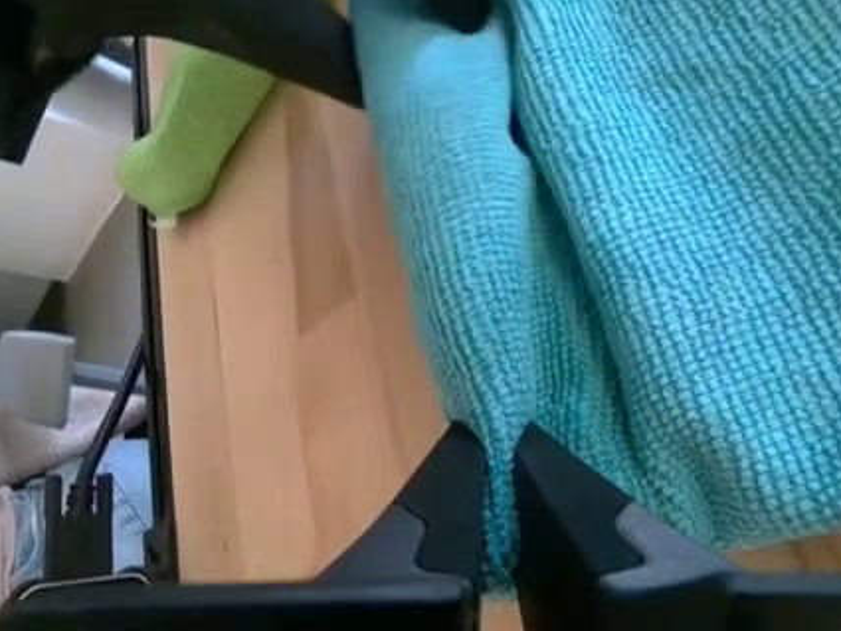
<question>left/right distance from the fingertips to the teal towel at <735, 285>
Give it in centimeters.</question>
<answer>Probably 3.9 cm right.</answer>
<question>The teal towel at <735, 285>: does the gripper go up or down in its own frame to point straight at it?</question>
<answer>It's up.</answer>
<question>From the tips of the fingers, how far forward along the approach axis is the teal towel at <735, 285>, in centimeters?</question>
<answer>About 0.6 cm along the axis.</answer>
